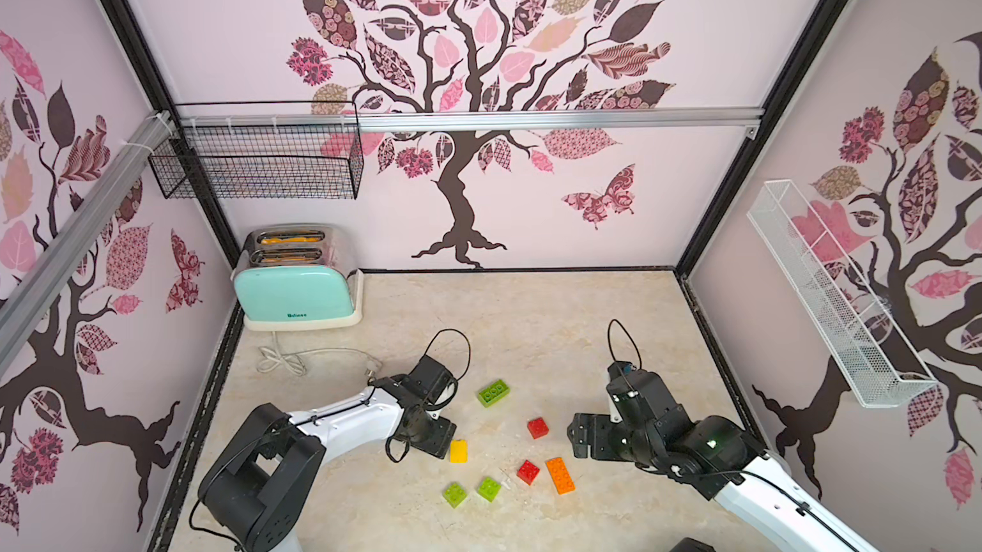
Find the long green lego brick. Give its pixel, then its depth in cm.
(490, 397), 97.7 cm
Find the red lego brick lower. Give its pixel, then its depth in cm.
(528, 472), 87.2 cm
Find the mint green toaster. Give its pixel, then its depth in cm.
(284, 271), 100.6 cm
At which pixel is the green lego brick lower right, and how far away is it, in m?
(489, 489), 0.856 m
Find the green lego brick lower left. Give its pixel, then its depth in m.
(455, 493), 0.855 m
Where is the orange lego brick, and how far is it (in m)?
(558, 470), 0.889 m
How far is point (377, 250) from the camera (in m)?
1.241
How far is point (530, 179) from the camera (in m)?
1.080
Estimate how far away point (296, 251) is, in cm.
103.3
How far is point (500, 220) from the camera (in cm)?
117.1
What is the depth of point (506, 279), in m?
1.222
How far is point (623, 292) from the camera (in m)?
1.191
